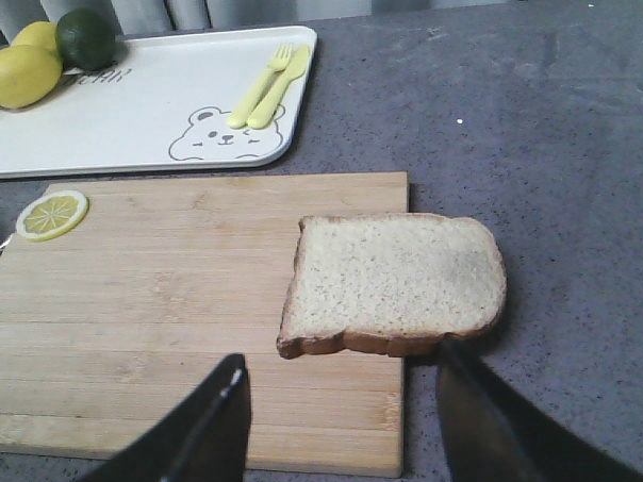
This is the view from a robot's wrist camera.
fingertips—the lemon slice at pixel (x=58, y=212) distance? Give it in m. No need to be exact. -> 0.41
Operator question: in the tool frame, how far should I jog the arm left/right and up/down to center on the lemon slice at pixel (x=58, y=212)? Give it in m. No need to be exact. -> left by 0.24, down by 0.06
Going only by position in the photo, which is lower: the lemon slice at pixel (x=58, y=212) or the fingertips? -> the fingertips
